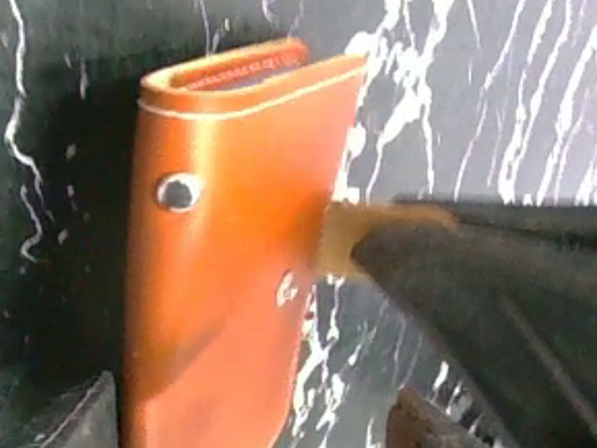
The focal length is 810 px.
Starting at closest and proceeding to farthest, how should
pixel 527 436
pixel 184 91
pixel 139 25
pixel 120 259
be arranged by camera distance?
pixel 184 91 < pixel 139 25 < pixel 120 259 < pixel 527 436

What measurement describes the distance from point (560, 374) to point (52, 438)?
11.4 centimetres

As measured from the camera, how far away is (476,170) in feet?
1.02

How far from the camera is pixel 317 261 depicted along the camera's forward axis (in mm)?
201

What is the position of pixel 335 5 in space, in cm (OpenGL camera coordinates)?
(0.8, 5.0, -19.2)

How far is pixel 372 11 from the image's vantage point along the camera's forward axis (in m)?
0.21

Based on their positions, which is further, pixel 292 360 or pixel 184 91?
pixel 292 360

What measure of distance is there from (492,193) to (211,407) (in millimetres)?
206

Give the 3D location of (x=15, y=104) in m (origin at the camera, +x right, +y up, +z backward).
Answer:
(-0.045, 0.019, -0.129)

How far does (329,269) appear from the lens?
8.05 inches

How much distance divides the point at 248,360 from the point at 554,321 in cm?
6.6

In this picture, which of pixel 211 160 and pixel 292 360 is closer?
pixel 211 160

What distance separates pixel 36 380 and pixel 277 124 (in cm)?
7.0

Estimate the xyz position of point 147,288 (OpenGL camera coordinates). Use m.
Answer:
(-0.025, -0.011, -0.133)

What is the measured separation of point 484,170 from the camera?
0.32 metres

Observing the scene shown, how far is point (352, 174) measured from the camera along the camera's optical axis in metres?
0.23

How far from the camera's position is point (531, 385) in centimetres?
18.7

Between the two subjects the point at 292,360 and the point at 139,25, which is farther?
the point at 292,360

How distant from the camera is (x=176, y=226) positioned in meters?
0.13

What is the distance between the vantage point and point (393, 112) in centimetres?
23.7

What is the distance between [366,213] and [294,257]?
25 millimetres

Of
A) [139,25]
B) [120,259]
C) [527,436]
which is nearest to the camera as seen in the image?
[139,25]
